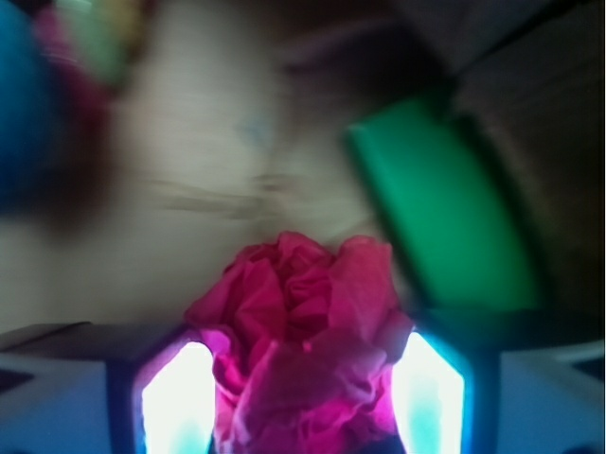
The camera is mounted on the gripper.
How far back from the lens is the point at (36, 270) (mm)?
85 mm
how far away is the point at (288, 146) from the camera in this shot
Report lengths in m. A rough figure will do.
0.09 m
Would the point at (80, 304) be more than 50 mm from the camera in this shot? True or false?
true
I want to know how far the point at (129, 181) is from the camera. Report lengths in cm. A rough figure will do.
9 cm
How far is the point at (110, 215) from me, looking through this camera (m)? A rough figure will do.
0.09 m
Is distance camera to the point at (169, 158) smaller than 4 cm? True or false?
false
